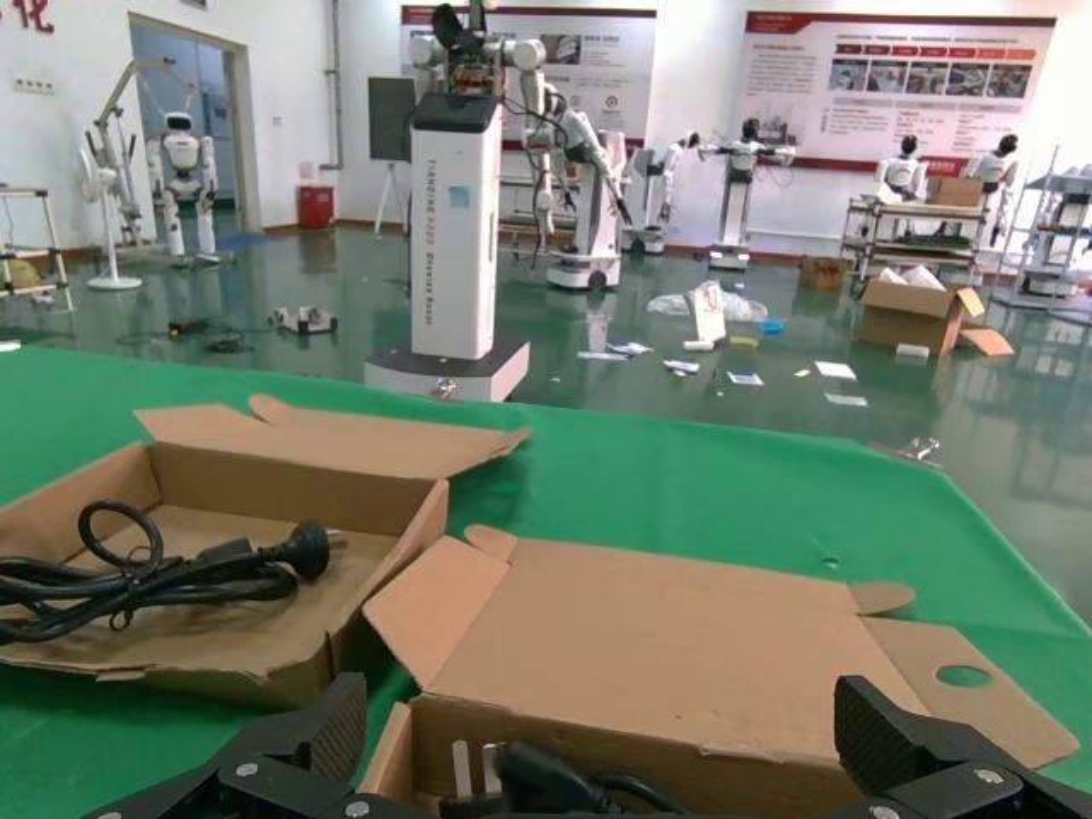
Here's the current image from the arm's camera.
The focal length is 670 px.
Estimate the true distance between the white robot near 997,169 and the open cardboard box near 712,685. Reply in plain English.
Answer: Close to 6.539 m.
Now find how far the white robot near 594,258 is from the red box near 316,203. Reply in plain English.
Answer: approx 3.699 m
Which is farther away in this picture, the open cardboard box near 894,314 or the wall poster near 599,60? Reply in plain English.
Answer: The wall poster lies farther out.
